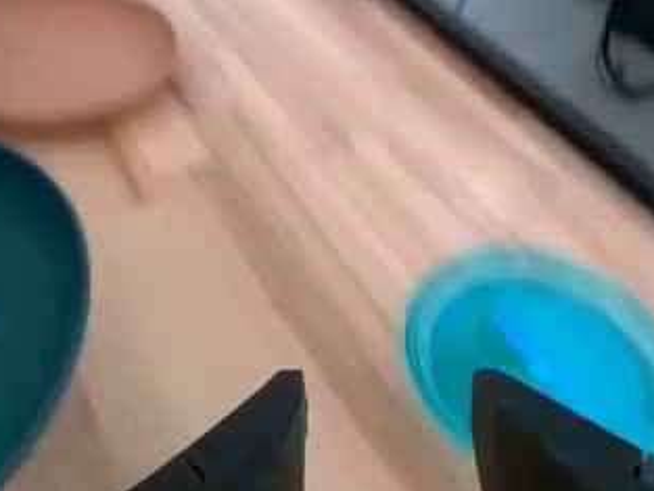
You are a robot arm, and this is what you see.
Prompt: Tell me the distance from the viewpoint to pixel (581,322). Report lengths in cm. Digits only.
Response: 39.4

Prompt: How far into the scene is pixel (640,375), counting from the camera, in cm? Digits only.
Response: 37.0

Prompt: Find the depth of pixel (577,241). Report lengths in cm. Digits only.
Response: 44.6

